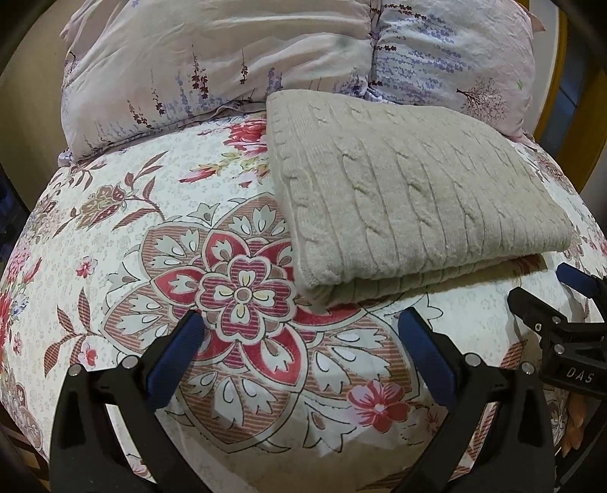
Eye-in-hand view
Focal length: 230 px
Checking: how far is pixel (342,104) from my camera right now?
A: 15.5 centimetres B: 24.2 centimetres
A

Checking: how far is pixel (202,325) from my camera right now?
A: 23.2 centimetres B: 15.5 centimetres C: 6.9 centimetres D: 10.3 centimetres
D

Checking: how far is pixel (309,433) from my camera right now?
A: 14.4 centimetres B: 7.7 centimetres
B

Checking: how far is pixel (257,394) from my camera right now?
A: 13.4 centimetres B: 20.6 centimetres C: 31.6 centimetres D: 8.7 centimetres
D

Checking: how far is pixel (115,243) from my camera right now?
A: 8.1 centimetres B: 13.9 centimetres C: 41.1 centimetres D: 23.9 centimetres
B

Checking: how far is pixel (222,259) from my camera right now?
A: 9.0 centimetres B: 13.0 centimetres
B

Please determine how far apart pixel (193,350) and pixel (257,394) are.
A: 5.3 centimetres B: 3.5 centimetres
B

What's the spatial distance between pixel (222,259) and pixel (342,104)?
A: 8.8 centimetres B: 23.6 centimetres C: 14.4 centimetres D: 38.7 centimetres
C

